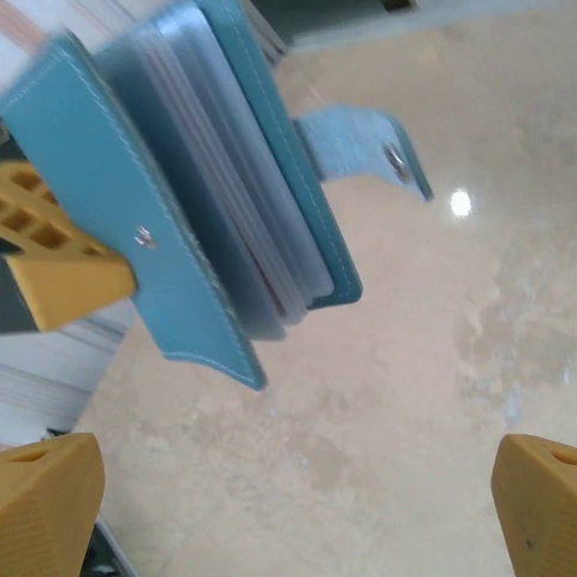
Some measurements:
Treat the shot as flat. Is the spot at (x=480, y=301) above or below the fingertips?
Above.
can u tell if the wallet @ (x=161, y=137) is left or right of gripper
Left.
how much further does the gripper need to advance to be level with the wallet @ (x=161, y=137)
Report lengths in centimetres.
~6.4 cm.
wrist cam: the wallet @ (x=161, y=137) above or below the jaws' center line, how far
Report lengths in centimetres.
5.1 cm up.
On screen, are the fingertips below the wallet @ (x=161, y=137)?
Yes.
